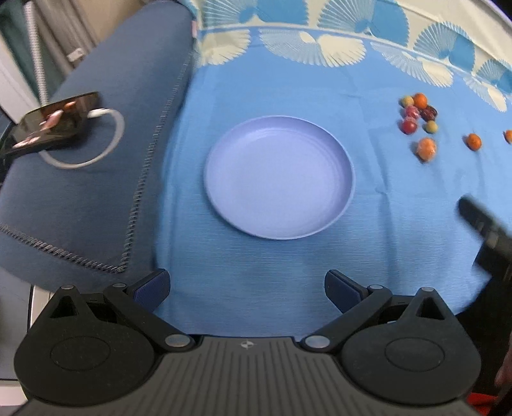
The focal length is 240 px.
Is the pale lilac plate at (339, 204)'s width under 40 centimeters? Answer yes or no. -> Yes
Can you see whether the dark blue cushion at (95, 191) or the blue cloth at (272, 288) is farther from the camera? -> The blue cloth
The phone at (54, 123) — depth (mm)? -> 194 millimeters
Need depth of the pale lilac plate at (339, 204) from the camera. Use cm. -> 29.2 centimeters
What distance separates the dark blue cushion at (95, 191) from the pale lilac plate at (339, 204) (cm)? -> 29.0 centimeters
